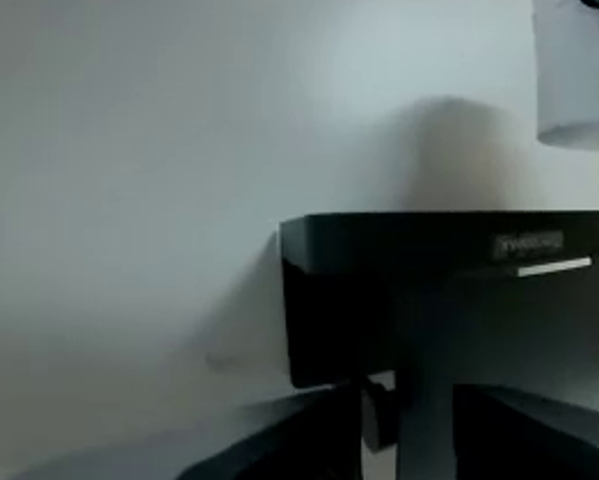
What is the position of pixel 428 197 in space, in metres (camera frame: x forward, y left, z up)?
(0.227, -0.088, 0.030)

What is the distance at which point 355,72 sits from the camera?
0.221m

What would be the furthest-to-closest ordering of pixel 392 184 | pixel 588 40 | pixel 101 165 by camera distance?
pixel 392 184 > pixel 101 165 > pixel 588 40

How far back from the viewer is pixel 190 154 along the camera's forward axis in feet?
0.670

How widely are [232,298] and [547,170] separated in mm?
274

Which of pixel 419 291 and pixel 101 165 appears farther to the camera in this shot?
pixel 101 165

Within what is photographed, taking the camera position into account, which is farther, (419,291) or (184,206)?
(184,206)

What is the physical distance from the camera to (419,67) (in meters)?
0.229

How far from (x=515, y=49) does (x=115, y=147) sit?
325mm

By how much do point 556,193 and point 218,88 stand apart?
0.285 m

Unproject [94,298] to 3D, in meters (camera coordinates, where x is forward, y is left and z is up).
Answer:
(0.195, 0.116, -0.032)

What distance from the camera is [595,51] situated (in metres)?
0.107

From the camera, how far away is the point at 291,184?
0.700 ft

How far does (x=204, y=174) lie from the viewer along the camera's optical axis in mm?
205

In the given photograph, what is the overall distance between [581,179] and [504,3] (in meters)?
0.193

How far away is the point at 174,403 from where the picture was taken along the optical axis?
0.656 feet

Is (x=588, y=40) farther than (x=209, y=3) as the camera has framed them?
No

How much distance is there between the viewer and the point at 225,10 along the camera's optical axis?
0.208m

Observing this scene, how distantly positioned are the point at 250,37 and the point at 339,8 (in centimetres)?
6.9

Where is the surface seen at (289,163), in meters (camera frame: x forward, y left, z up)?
(0.213, 0.007, 0.047)

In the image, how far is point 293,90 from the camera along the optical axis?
0.214 meters

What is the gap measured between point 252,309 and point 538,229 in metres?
0.160

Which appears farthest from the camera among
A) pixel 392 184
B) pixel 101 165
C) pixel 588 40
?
pixel 392 184
